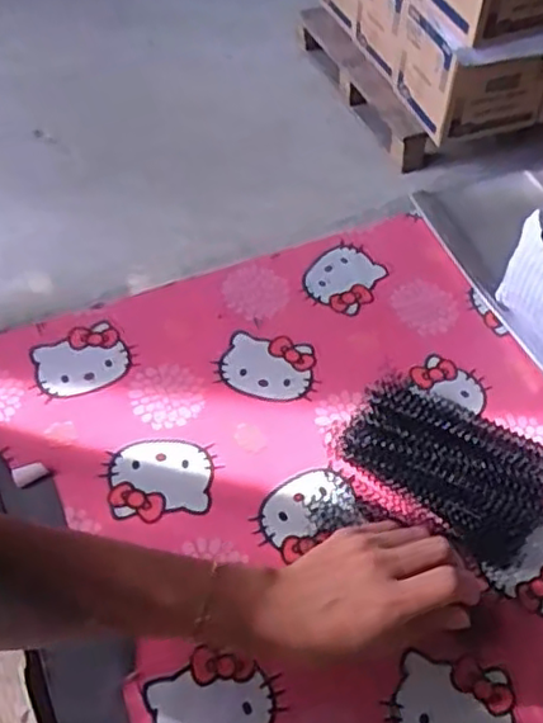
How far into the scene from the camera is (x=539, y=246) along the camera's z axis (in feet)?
2.06

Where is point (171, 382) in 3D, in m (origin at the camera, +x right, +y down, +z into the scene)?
(-0.086, 0.019, 0.685)

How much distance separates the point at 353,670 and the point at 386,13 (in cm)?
247.7

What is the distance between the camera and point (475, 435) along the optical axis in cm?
60.1

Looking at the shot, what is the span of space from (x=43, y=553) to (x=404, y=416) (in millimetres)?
297

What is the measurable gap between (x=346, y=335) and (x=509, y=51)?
1675mm

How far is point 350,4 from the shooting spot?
2693mm

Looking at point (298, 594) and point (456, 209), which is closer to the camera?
point (298, 594)

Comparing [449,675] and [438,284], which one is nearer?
[449,675]

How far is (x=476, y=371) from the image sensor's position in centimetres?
69.2

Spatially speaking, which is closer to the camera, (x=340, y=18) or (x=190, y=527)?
(x=190, y=527)

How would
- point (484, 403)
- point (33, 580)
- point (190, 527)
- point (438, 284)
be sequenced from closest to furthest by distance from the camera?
1. point (33, 580)
2. point (190, 527)
3. point (484, 403)
4. point (438, 284)

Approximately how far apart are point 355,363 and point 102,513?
0.25 metres

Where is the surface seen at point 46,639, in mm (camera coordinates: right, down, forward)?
(-130, 162, 460)

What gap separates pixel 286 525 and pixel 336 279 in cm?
27.2

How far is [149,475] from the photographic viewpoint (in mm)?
629

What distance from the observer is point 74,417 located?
665mm

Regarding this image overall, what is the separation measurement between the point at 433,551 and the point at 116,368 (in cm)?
34.7

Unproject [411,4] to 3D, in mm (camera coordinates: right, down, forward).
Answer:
(400, -1013, 2201)

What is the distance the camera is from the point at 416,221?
825 mm

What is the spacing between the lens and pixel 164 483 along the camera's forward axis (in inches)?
24.56

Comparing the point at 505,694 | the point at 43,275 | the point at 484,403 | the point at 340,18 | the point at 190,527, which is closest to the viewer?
the point at 505,694

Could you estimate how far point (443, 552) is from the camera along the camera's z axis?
45.9 cm
